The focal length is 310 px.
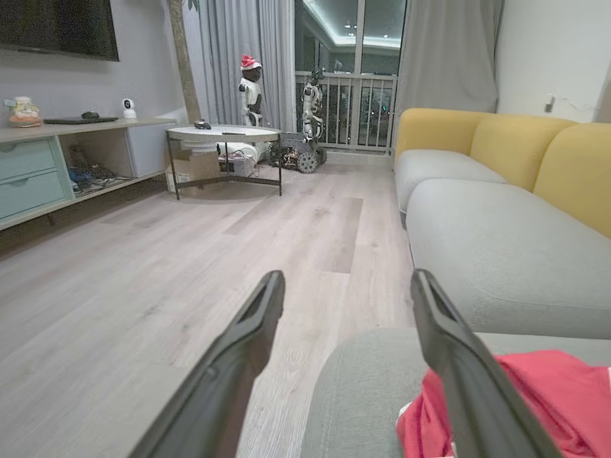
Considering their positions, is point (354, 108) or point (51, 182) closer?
point (51, 182)

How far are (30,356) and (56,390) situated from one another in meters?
0.20

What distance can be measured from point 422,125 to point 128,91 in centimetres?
234.4

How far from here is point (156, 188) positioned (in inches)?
105.95

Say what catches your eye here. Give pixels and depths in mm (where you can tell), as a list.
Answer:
- clothing (543,394)
- round table (221,135): 2232 mm
- low cabinet (8,177): 1504 mm

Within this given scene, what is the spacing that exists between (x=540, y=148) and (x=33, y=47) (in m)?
2.69

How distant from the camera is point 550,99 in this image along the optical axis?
1.95 m

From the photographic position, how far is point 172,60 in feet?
9.80

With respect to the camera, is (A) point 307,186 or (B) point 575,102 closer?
(B) point 575,102

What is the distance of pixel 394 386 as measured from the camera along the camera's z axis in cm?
40.1

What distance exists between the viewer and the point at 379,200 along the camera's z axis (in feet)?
7.96

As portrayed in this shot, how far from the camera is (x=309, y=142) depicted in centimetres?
335.1

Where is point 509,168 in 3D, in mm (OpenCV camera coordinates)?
(1183, -349, 1723)

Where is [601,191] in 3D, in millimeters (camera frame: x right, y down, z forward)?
(1036, -131, 989)

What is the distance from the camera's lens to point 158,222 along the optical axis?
6.551ft

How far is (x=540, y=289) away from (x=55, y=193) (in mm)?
2073

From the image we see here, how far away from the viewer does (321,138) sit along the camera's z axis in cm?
388.1
